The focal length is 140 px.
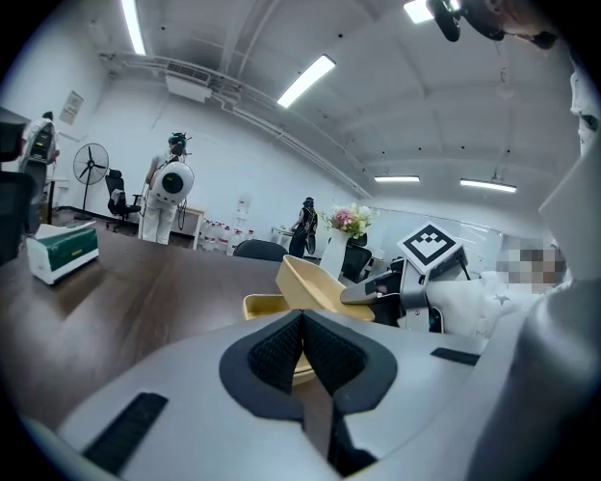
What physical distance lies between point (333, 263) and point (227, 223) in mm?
2818

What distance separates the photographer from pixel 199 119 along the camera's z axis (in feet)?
6.63

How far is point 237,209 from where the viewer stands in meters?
2.87

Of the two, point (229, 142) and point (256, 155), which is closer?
point (229, 142)

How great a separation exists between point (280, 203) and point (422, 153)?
3795 millimetres

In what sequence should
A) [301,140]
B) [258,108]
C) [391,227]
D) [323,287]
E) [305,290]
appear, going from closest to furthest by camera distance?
[305,290] → [323,287] → [258,108] → [301,140] → [391,227]

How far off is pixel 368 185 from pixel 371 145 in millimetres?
1821

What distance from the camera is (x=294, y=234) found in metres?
2.97

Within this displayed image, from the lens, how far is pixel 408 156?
9.725ft

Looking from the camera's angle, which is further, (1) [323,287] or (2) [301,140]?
(2) [301,140]

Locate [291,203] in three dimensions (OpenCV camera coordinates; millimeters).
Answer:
(-227, -914, 3559)

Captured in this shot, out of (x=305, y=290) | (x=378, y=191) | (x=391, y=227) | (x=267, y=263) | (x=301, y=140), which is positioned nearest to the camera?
(x=305, y=290)

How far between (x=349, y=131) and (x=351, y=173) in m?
1.46

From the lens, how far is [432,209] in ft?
10.71

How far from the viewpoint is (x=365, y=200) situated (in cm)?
501.7

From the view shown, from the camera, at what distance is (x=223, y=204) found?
270.1cm

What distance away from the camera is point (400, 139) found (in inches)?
105.05

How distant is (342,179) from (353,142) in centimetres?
114.2

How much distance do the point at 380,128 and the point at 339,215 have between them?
3681 millimetres

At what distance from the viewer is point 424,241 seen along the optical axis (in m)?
0.16

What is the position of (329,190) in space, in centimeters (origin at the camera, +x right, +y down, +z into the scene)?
(89.2, -152.1, 424.4)

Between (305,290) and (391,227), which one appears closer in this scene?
(305,290)

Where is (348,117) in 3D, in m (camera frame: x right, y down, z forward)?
(1.088, -2.796, 2.634)
